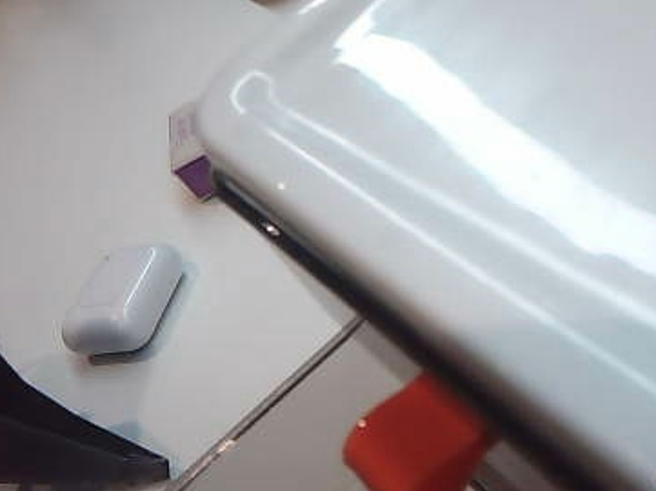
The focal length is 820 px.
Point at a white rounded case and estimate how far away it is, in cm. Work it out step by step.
Position in the image: (122, 295)
Endpoints: (93, 358), (151, 246)
Apparent size = √((151 - 93)² + (358 - 246)²) = 126 px
Physical size ≈ 5.5 cm
Distance = focal length · physical size / apparent size = 820 · 5.5 / 126 = 35.8 cm
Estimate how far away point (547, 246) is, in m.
0.087
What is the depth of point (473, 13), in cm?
12.5
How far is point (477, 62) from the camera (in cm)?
11.6
